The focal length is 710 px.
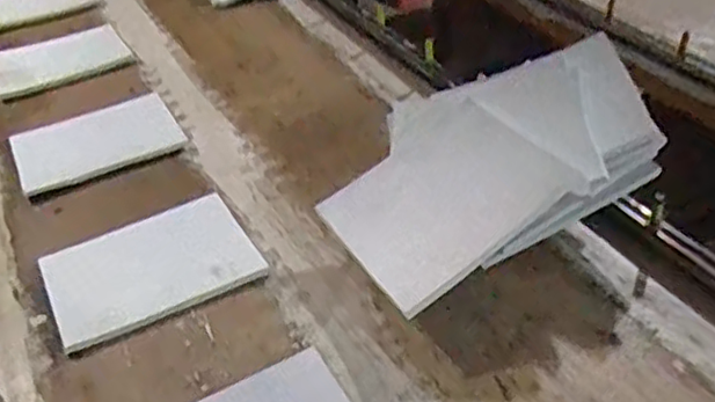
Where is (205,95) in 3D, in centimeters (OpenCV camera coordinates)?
(-27.6, -19.2, 129.7)

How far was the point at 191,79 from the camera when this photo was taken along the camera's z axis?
4.405ft

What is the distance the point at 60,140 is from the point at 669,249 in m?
0.955

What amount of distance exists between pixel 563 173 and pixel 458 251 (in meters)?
0.161

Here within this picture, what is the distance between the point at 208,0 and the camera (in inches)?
61.71

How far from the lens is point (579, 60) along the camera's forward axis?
37.43 inches

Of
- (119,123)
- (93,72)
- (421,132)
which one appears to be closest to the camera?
(421,132)

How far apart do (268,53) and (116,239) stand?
0.516 metres

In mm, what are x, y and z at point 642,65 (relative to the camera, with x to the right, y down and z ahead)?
(527, -251, 1307)

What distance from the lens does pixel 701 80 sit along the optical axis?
4.152ft

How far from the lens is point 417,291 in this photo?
810 mm

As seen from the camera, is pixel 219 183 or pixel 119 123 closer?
pixel 219 183

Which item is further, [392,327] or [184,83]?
[184,83]

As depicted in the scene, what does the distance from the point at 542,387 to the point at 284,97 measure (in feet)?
2.274

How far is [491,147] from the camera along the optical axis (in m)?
0.900

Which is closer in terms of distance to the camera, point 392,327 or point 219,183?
point 392,327

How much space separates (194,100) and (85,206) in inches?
12.34

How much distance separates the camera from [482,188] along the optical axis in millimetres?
868

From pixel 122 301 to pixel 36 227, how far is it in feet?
0.725

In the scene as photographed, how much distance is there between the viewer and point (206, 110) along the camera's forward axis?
49.47 inches

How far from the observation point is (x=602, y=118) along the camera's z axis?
2.881 feet

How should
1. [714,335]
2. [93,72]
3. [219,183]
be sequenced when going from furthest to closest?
1. [93,72]
2. [219,183]
3. [714,335]

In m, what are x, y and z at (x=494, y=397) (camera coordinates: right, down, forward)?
(0.151, 0.218, 0.785)
